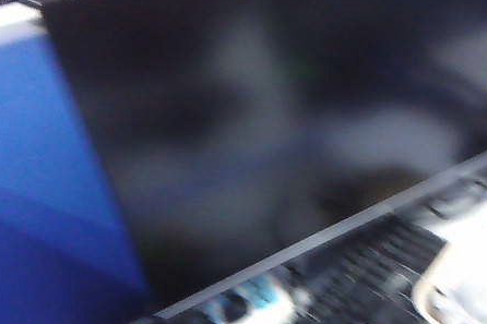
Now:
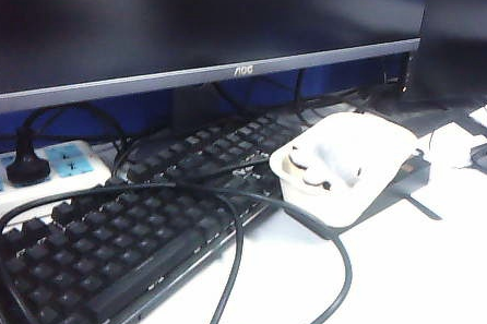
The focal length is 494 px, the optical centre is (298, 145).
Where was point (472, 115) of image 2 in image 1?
out of view
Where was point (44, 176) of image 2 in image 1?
[246, 314]
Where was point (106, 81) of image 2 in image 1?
[284, 256]
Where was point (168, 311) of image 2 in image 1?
out of view
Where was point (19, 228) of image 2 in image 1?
out of view
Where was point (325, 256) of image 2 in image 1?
out of view
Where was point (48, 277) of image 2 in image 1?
out of view
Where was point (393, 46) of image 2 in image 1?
out of view
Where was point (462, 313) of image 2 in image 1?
out of view
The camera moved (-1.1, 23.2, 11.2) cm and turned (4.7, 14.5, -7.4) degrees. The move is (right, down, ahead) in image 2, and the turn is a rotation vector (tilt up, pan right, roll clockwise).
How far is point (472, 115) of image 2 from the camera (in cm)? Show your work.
Same point in image 1: out of view, so can't triangulate
Estimated depth ≈ 82.0 cm
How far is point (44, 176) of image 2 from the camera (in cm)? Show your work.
Same point in image 1: (246, 314)
Lens distortion: small
Corrected for the turn = (246, 314) rotated by (-4.7, -14.5, 7.4) degrees = (82, 357)
Shift in y = 357 − 176 = 181 px
Pixels from centre = 357 − 145 = 212 px
Depth = (focal length × move down − pixels from centre × move ahead) ÷ shift = (494 × 23.2 − 212 × 11.2) ÷ 181 = (11460.8 − 2374.4) ÷ 181 = 9086.4 ÷ 181 = 50.2 cm
